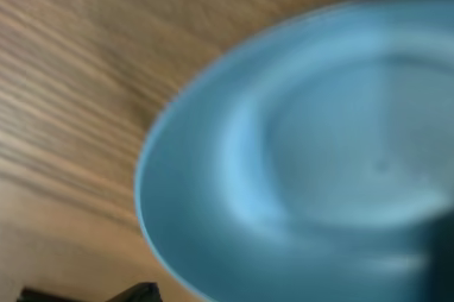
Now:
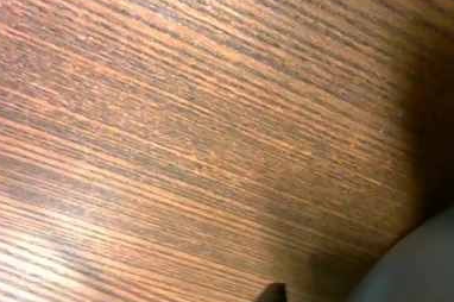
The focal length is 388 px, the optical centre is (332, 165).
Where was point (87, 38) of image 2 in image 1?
out of view
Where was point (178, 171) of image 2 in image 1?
out of view
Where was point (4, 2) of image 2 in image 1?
out of view
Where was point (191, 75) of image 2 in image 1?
out of view
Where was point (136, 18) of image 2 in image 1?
out of view
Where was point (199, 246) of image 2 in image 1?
[170, 12]
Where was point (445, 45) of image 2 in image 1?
out of view
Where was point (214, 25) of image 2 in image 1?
out of view
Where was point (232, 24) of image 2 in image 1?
out of view
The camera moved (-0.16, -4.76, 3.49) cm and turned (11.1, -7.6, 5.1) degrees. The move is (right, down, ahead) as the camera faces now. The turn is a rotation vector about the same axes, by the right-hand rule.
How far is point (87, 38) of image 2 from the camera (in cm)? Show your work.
In image 1: out of view, so can't triangulate
Depth ≈ 8.4 cm
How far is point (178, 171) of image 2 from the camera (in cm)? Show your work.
In image 1: out of view, so can't triangulate
Depth ≈ 10.3 cm
